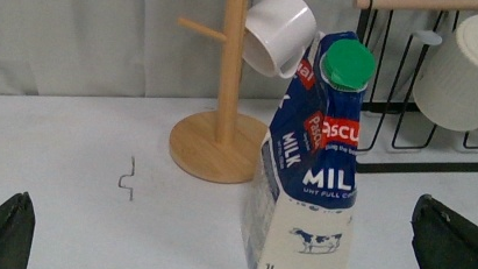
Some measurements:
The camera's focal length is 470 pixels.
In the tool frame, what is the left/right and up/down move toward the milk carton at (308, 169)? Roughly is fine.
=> right: 79 mm / down: 118 mm
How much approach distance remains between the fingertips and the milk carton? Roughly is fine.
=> 158 mm
